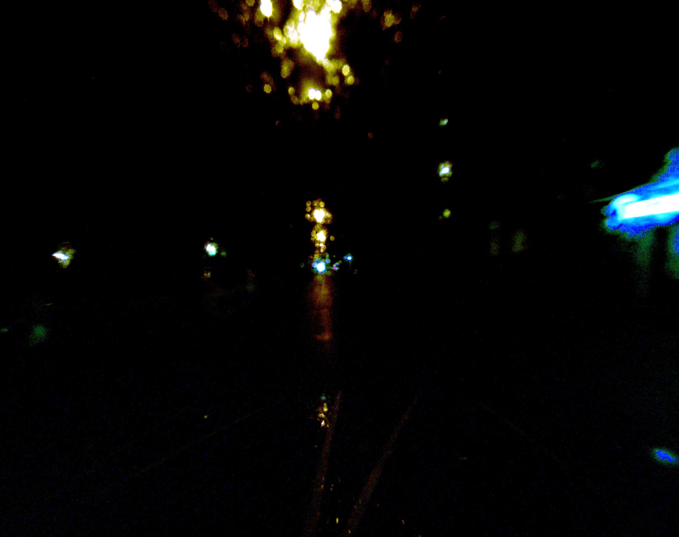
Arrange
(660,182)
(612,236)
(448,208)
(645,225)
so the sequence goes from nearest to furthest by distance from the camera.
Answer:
(660,182) < (645,225) < (612,236) < (448,208)

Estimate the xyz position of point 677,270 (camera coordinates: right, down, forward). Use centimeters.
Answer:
(909, -2, 643)

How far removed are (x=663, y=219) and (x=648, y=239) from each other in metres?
1.26

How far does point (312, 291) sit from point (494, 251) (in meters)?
10.7

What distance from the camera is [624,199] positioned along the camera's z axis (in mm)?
5557

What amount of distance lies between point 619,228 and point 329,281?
831 inches

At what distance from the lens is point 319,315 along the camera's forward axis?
27.2ft

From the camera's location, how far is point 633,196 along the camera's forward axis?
5244 mm

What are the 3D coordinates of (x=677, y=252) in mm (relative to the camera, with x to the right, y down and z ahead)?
(8263, -453, 5859)

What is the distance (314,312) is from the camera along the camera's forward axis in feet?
29.1

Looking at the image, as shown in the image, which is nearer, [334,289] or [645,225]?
[645,225]

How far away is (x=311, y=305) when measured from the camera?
410 inches

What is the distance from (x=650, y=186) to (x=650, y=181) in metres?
1.61

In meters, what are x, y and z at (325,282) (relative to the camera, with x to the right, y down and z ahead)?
(-1.48, 1.13, 23.35)

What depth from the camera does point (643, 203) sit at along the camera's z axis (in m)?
5.80

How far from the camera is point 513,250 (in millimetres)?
10490

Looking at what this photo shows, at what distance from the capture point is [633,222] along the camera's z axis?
5679 millimetres

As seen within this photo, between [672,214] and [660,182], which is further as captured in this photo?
[672,214]

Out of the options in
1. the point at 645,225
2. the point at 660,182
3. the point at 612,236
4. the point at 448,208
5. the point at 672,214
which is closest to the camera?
the point at 660,182

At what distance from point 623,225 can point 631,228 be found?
6.2 inches

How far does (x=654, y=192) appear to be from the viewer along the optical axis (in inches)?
194

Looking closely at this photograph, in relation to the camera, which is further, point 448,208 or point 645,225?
point 448,208

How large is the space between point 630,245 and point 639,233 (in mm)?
301
